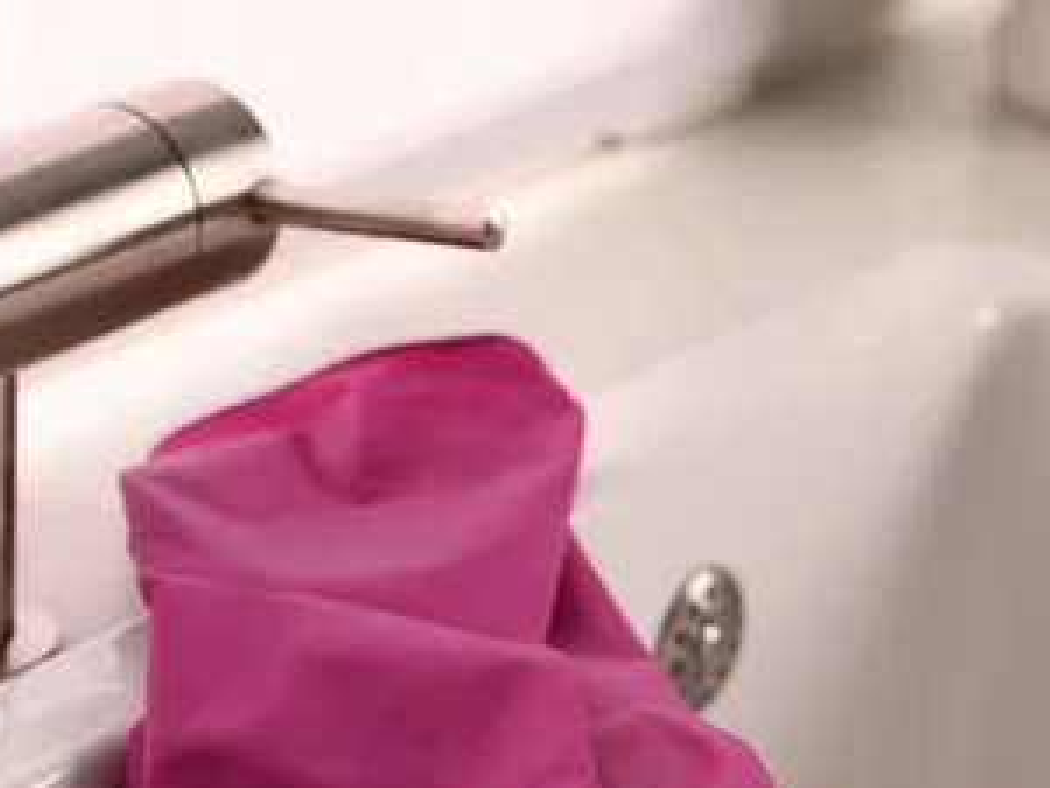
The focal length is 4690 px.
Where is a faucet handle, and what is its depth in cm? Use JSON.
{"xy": [376, 215], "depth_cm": 95.2}
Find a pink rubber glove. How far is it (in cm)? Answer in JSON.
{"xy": [491, 565], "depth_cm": 97.2}
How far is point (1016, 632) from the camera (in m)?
1.208
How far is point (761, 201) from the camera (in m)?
1.282
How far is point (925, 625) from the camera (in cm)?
120.7
